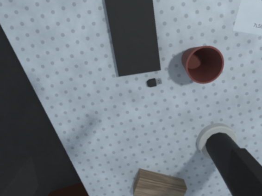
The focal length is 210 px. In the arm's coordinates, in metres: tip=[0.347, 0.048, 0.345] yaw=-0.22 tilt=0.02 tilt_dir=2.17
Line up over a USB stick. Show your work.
USB stick: pixel (153, 82)
Where the gripper would land: (133, 61)
Error right in the image ≈ 0.043 m
Error up in the image ≈ -0.046 m
Image right, in the arm's axes = (cos(yaw), sin(yaw)) = (cos(-0.22), sin(-0.22)) = (0.976, -0.218)
Image up, in the arm's axes = (-sin(yaw), cos(yaw)) = (0.218, 0.976)
Move = error right * image right + error up * image up = 0.043 * (0.976, -0.218) + (-0.046) * (0.218, 0.976) = (0.032, -0.054) m
Target = tip + move = (0.347, 0.048) + (0.032, -0.054) = (0.379, -0.006) m
Distance to move = sqrt(0.032^2 + (-0.054)^2) = 0.063 m
Already lined up (within 0.02 m)? 0.063 >= 0.02, so no
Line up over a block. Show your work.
Block: pixel (159, 187)
Where the gripper would land: (133, 61)
Error right in the image ≈ 0.056 m
Error up in the image ≈ -0.301 m
Image right, in the arm's axes = (cos(yaw), sin(yaw)) = (cos(-0.22), sin(-0.22)) = (0.976, -0.218)
Image up, in the arm's axes = (-sin(yaw), cos(yaw)) = (0.218, 0.976)
Move = error right * image right + error up * image up = 0.056 * (0.976, -0.218) + (-0.301) * (0.218, 0.976) = (-0.011, -0.306) m
Target = tip + move = (0.347, 0.048) + (-0.011, -0.306) = (0.336, -0.258) m
Distance to move = sqrt((-0.011)^2 + (-0.306)^2) = 0.306 m
Already lined up (within 0.02 m)? 0.306 >= 0.02, so no
